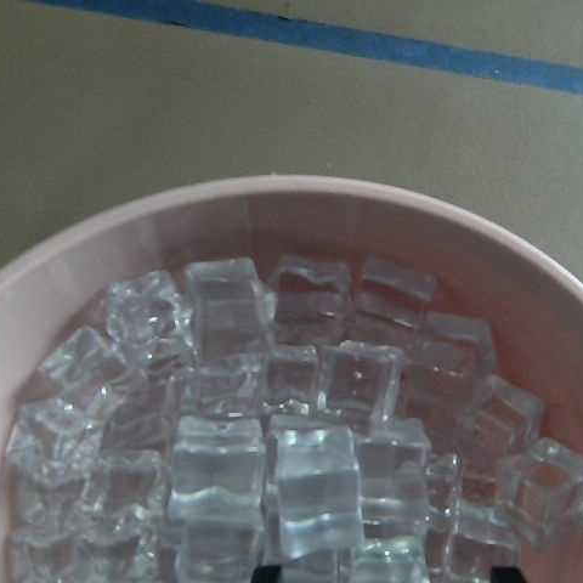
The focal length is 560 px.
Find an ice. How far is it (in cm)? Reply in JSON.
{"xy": [548, 482], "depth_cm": 17.0}
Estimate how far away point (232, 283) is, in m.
0.17
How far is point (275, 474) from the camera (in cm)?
15.8
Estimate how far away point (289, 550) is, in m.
0.16
